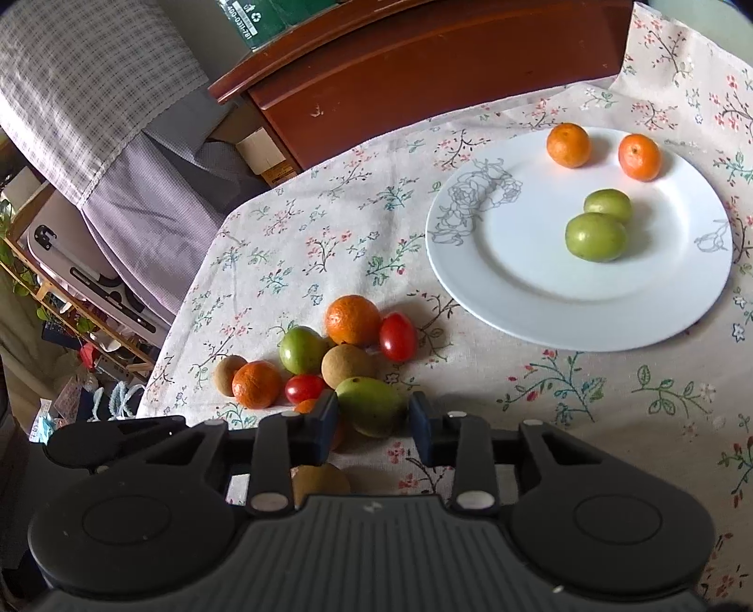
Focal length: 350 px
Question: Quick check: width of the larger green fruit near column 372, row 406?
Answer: 0.030 m

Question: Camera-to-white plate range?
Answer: 0.216 m

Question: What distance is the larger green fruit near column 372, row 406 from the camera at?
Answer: 0.144 m

